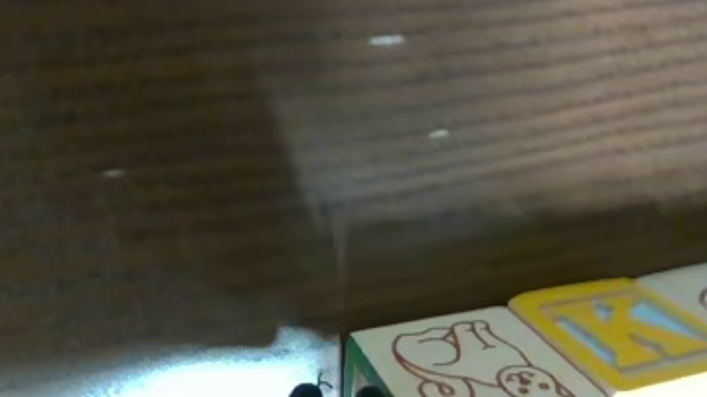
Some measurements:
The image puts the whitish block near (x=463, y=380) at a depth of 94 millimeters.
The distance from the camera to the surface at (x=143, y=105) is 86 millimeters.
The yellow-faced block near (x=627, y=328) is at a depth of 104 millimeters.
Relative to the surface at (x=78, y=66), the surface at (x=399, y=332) is further back by 24 millimeters.
Seen from the camera, the surface at (x=30, y=311) lies at a depth of 88 millimeters.
